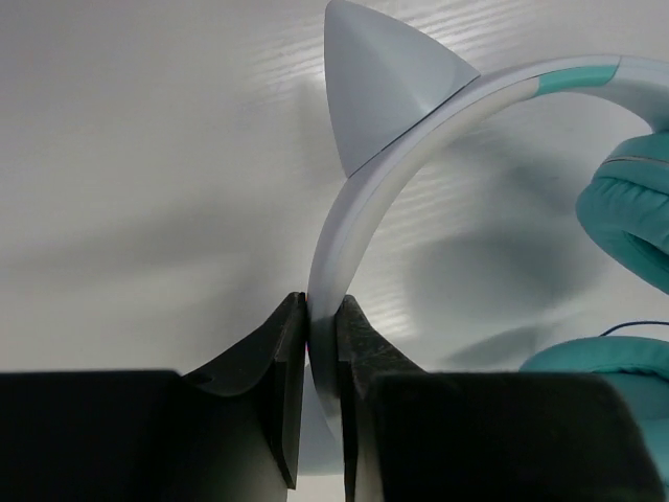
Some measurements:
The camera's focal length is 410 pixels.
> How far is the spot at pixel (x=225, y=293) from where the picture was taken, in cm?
Around 19.8 centimeters.
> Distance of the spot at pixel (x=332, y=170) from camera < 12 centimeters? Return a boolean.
False
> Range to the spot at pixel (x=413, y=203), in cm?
Around 20.1 centimeters.
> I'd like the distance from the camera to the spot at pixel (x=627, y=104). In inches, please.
Around 4.9 inches.
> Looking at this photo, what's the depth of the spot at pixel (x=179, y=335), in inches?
Around 7.9 inches.
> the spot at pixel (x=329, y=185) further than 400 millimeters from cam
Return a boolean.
False
